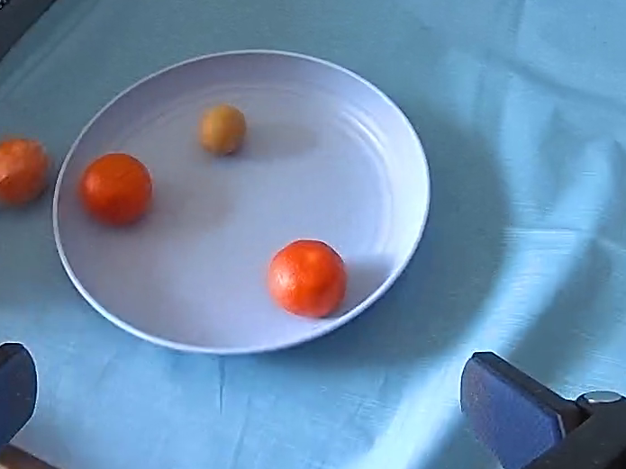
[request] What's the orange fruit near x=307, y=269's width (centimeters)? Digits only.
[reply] 3.6
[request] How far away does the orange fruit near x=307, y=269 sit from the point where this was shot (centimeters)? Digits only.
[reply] 30.7
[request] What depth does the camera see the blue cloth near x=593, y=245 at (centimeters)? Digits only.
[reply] 31.4
